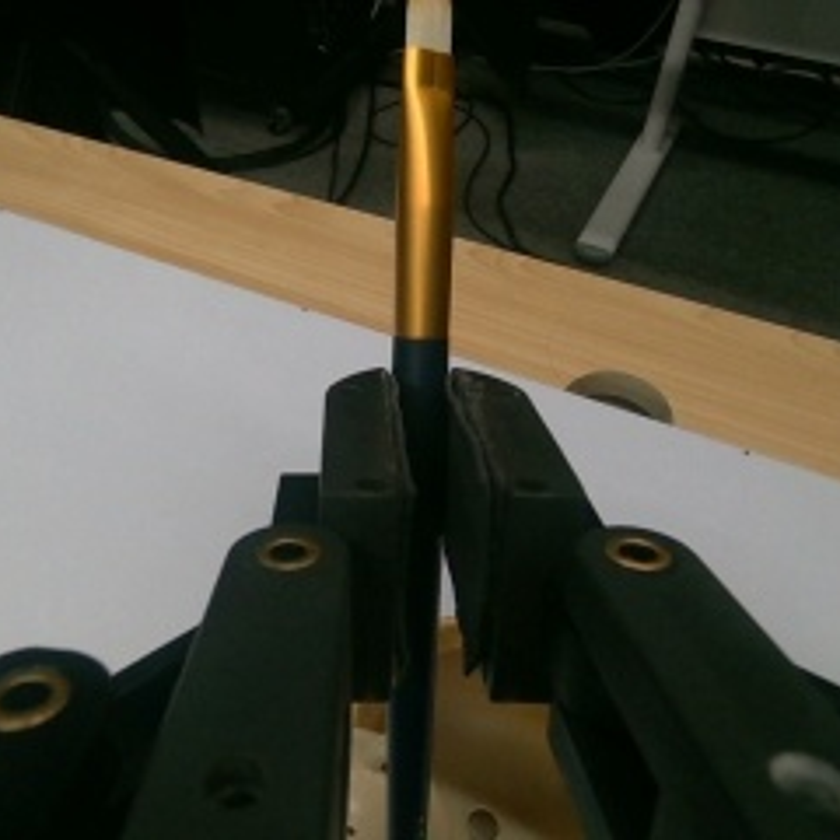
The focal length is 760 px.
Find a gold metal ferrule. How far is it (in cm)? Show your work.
Position in the image: (425, 173)
Opposite edges: (425, 50), (425, 337)
Apparent size = 337 - 50 = 287 px
Physical size: about 3.1 cm
Depth = focal length * physical size / apparent size = 760 * 3.1 / 287 = 8.2 cm
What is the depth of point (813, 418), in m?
0.337
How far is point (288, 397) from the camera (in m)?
0.334
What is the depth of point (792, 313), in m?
1.330
